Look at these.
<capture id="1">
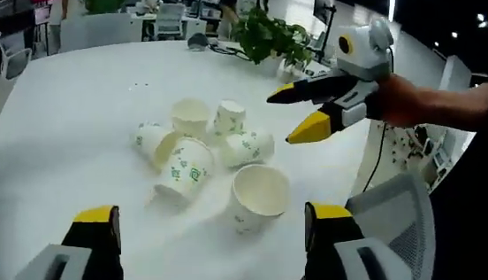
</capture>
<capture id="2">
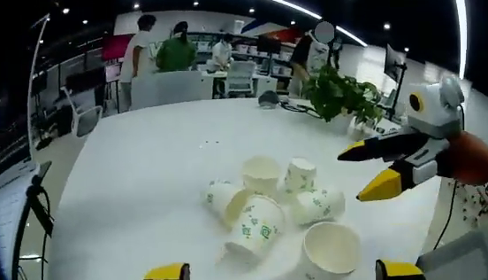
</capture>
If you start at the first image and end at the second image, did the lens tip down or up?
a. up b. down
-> a
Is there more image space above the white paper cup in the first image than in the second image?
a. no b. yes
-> a
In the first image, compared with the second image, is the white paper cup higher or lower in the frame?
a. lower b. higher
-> b
